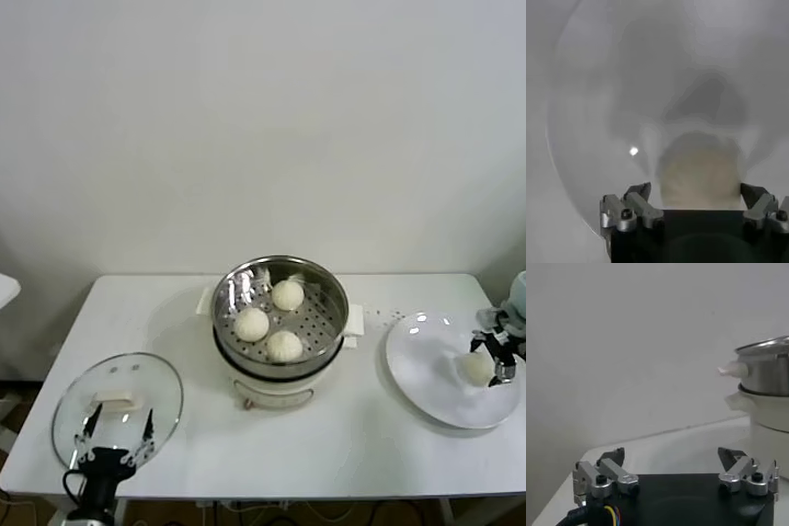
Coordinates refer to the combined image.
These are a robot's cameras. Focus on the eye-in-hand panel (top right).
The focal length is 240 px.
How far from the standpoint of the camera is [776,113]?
0.235 metres

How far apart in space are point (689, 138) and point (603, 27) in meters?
0.133

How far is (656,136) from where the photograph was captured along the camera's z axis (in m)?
0.243

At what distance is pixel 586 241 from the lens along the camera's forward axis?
0.260m

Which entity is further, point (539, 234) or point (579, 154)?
point (539, 234)

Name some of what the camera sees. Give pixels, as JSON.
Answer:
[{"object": "baozi", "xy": [700, 172]}]

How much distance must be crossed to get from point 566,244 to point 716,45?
25.8 centimetres

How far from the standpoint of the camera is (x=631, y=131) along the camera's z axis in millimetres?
243

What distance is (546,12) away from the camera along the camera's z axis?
0.240 m

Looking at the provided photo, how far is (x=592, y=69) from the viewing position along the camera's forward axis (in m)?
0.232

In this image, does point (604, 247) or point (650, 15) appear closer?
point (650, 15)

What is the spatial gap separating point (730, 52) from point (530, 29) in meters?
0.196

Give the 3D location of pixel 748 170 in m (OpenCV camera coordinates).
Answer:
(0.097, 0.042, 0.243)

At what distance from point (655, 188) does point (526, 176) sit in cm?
13.0

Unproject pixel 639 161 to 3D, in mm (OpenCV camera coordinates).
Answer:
(-18, 31, 246)

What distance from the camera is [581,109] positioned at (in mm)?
236

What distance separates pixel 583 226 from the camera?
25.8 centimetres

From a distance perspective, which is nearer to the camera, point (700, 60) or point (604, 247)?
point (700, 60)
